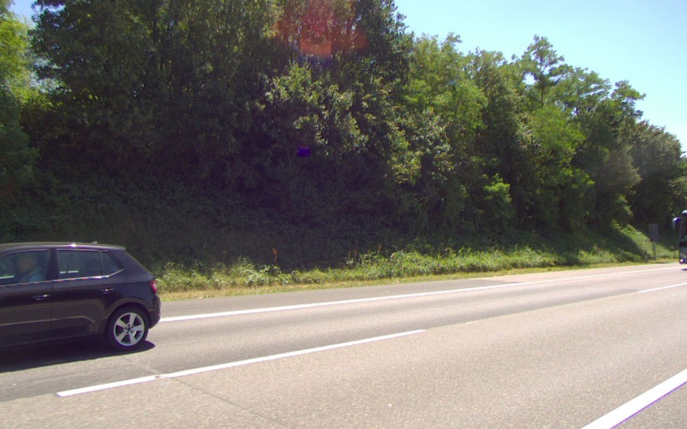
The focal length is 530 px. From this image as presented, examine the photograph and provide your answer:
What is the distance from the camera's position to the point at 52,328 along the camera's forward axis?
20.2ft

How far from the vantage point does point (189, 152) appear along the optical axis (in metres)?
25.0

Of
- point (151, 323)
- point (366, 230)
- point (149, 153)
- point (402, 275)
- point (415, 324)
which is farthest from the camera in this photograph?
point (366, 230)

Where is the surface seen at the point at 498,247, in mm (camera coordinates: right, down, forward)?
(9121, 1916, 32286)

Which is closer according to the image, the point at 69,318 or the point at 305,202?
the point at 69,318

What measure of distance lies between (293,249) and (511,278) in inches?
353

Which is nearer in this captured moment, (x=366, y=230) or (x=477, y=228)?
(x=366, y=230)

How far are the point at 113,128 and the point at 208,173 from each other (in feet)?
15.4

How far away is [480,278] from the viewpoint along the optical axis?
2176 cm

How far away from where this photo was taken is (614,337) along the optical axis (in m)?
8.59

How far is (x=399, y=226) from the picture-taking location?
94.1 feet

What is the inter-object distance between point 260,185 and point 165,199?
16.2 feet

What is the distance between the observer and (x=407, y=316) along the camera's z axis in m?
10.6

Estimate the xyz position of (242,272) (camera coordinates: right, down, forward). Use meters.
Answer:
(-3.62, 1.99, 18.47)

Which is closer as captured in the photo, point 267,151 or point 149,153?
point 149,153

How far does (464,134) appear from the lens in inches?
1307

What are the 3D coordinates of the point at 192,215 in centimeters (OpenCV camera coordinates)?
(-598, 3, 2032)

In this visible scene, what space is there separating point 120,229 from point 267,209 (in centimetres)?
702

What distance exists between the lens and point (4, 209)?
15.2 meters

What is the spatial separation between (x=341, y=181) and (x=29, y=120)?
1364cm

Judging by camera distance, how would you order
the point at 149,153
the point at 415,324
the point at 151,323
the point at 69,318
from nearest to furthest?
the point at 69,318 < the point at 151,323 < the point at 415,324 < the point at 149,153

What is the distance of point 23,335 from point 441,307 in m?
8.61

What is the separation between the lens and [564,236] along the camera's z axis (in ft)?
136
